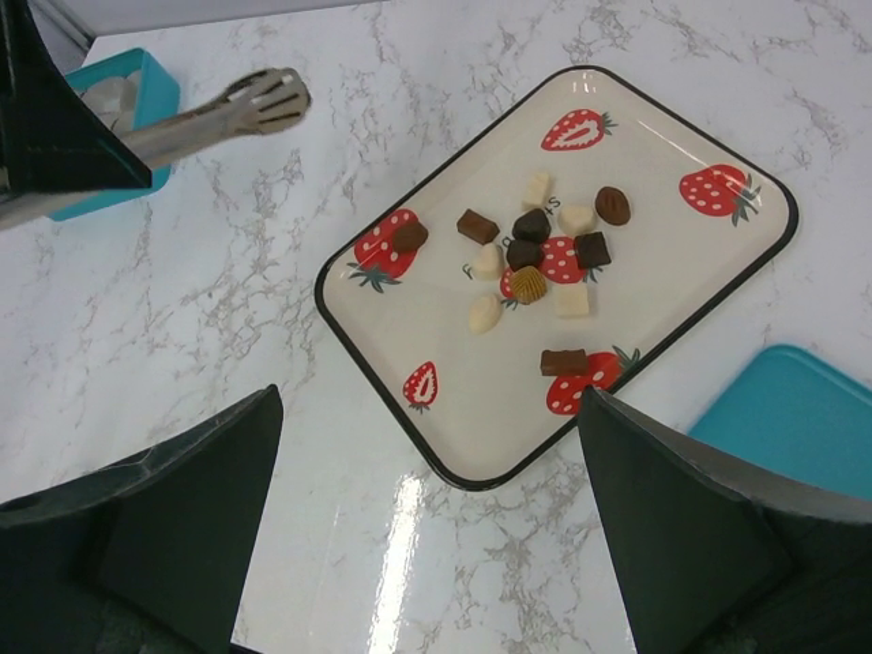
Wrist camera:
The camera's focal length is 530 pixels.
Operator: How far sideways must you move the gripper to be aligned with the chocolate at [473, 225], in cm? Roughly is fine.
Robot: 4 centimetres right.
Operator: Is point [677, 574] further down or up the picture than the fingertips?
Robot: Down.
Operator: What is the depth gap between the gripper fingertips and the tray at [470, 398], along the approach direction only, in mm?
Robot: About 158 millimetres.
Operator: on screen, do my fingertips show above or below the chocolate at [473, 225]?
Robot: Below.
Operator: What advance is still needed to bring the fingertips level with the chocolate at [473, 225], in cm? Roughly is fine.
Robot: About 30 centimetres.
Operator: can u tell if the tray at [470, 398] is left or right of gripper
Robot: Right.
